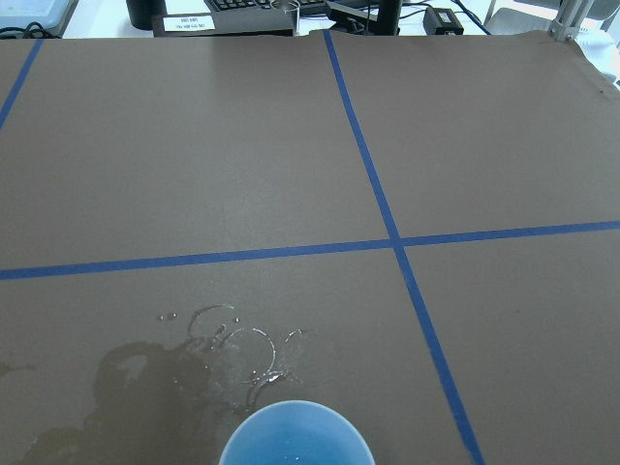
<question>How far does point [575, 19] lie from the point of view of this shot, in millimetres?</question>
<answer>About 676 millimetres.</answer>
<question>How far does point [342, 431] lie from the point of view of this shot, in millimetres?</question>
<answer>About 229 millimetres.</answer>
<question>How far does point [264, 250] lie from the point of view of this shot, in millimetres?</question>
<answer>About 400 millimetres.</answer>
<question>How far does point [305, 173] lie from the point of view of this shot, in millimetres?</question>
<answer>About 469 millimetres.</answer>
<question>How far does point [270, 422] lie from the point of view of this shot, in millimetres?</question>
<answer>About 236 millimetres.</answer>
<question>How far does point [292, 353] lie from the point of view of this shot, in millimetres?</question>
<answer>About 339 millimetres.</answer>
